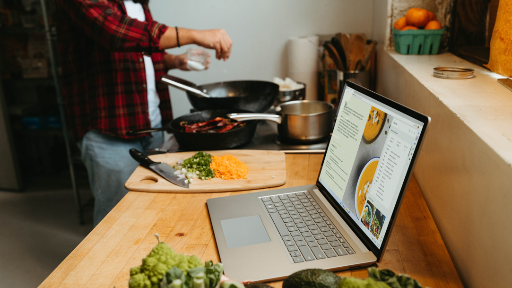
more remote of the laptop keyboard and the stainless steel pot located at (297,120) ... stainless steel pot
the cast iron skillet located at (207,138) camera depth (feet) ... 4.8
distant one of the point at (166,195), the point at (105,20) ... point at (105,20)
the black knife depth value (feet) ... 4.3
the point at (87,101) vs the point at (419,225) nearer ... point at (419,225)
